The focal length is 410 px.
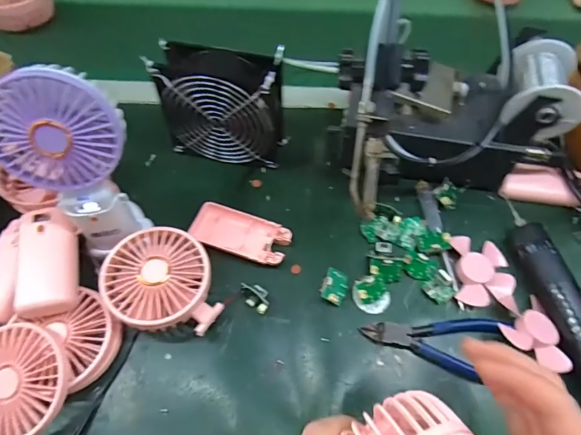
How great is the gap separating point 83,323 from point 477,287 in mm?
356

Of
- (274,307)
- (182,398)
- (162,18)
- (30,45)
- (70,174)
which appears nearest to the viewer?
(70,174)

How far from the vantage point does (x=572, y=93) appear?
333 millimetres

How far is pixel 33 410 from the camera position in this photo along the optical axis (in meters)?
0.317

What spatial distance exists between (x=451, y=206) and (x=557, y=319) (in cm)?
14.3

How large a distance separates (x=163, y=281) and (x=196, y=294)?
0.099ft

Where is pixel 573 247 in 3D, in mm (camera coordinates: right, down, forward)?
(298, 31, 419)

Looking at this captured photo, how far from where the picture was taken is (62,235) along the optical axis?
361mm

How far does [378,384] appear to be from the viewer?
0.347 metres

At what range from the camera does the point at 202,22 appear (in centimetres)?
70.8

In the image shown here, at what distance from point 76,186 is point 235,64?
0.193 meters

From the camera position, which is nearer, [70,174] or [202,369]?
[70,174]

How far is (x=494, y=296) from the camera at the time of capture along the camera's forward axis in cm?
37.8

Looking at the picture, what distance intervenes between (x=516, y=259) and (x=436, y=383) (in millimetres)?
150

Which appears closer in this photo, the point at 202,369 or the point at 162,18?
the point at 202,369

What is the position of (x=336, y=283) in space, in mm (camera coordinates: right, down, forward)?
(43, 61, 377)

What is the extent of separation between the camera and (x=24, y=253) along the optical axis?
353 millimetres

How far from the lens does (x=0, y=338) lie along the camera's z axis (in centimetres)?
33.3

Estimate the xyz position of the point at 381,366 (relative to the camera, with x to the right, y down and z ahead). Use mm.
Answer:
(80, 130, 354)

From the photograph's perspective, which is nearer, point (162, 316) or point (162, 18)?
point (162, 316)

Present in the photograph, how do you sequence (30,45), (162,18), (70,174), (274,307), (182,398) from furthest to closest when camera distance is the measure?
(162,18)
(30,45)
(274,307)
(182,398)
(70,174)

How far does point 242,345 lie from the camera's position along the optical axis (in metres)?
0.366

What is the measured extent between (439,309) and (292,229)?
0.161 meters
